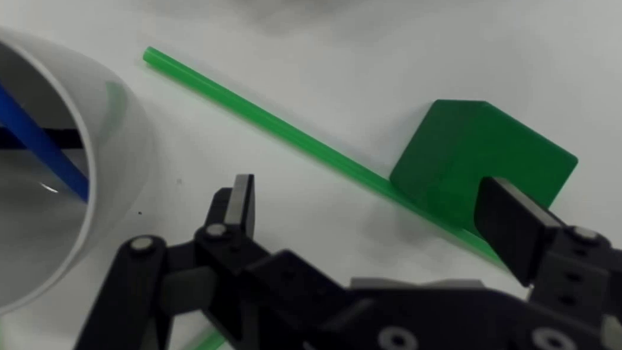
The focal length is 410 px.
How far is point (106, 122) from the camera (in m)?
0.135
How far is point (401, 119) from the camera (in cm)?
21.5
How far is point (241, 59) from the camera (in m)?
0.208
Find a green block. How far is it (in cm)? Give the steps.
Pixel: (471, 143)
Opposite edges: (450, 222), (514, 119)
Size in pixels = √((514 − 450)² + (222 − 119)²) = 121 px
Physical size ≈ 4.9 cm
Distance from the camera = focal length × physical size / size in pixels = 410 × 4.9 / 121 = 16.6 cm
